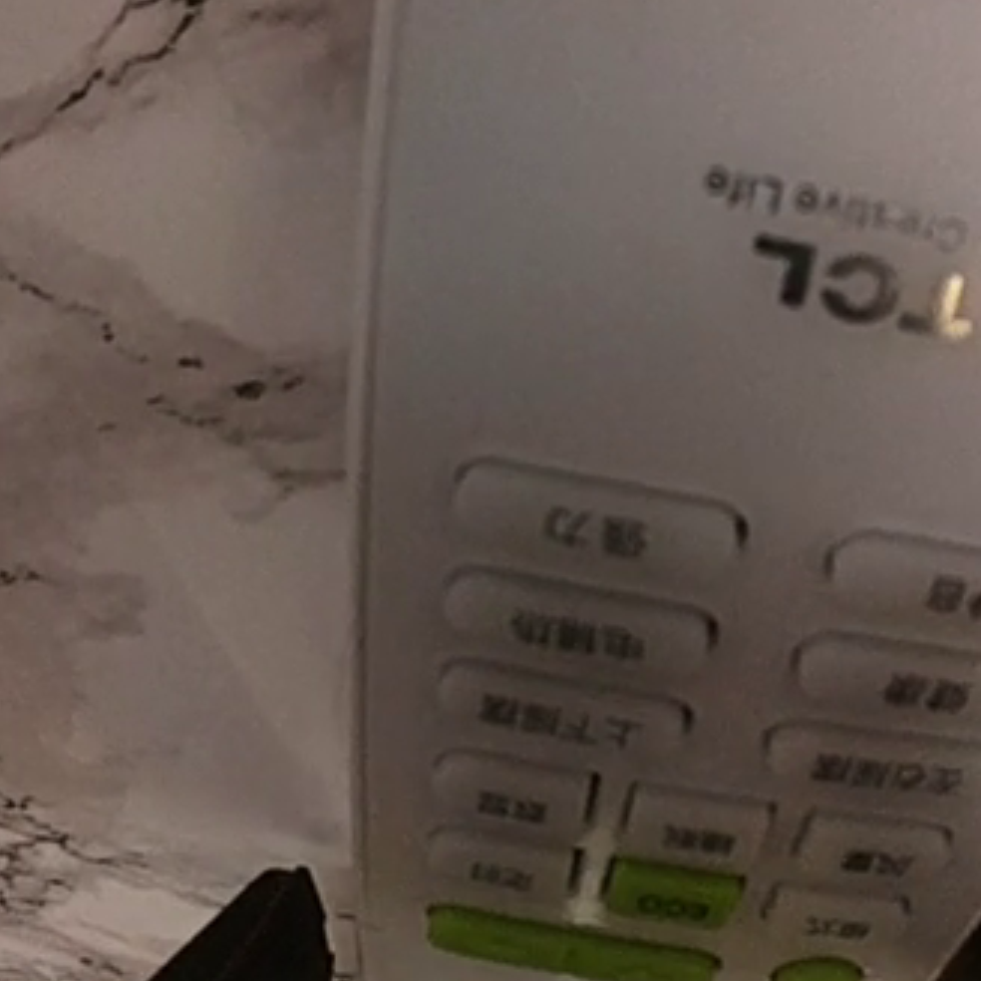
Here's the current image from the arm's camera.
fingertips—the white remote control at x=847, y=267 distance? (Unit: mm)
Something like 74 millimetres.
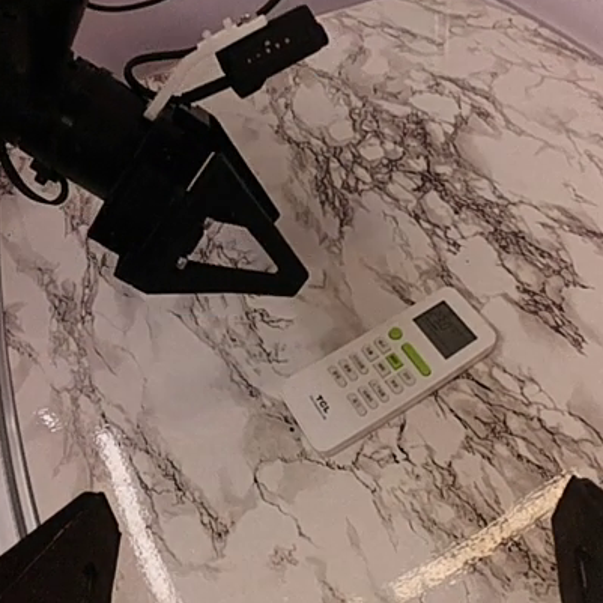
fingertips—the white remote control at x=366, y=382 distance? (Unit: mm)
Something like 223 millimetres.
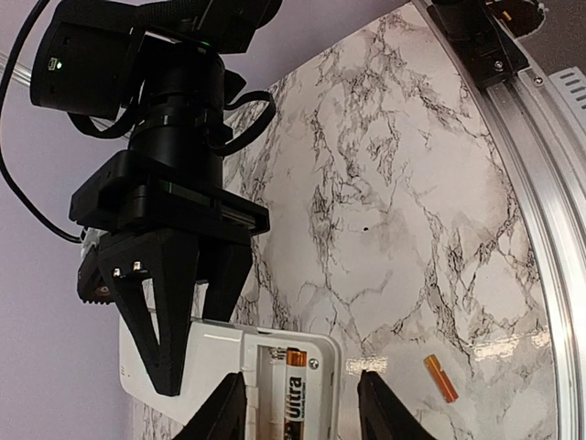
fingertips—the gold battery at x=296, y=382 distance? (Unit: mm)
Something like 8 millimetres.
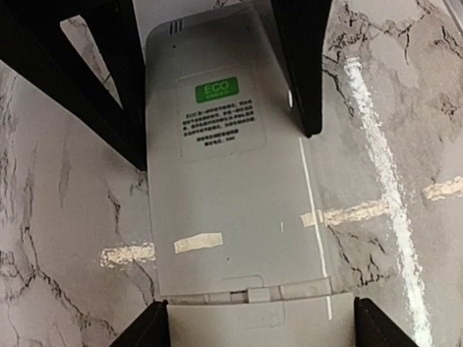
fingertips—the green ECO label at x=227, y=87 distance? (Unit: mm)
Something like 75 millimetres.
